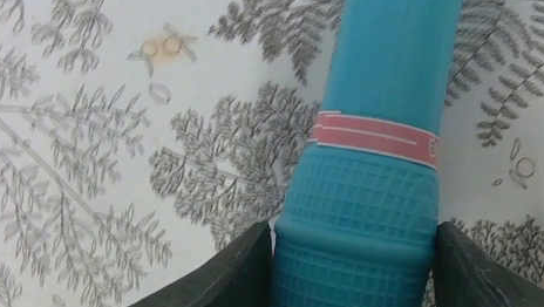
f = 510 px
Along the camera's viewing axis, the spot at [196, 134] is 7.2 inches out.
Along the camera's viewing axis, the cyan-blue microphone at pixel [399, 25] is 5.1 inches out.
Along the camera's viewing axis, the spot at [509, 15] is 6.1 inches out.
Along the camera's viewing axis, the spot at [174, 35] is 7.5 inches out.
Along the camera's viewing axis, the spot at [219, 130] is 7.1 inches out.
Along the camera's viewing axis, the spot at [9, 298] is 7.9 inches out.
